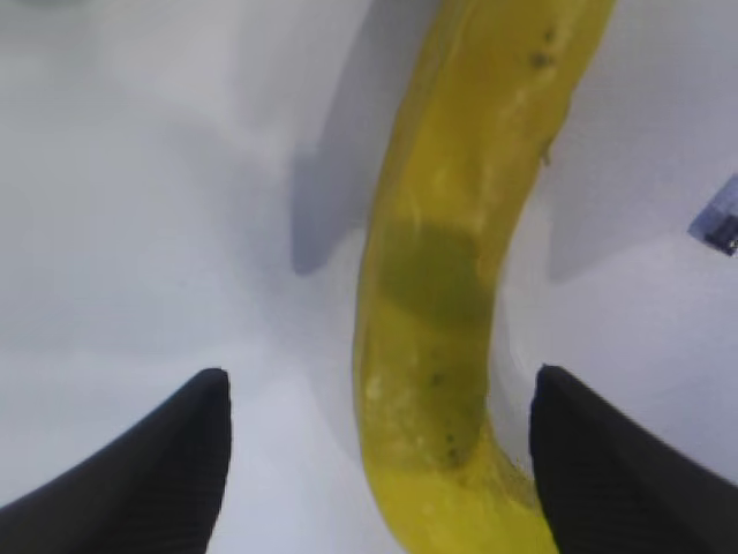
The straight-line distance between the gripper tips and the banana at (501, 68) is 0.07 m.
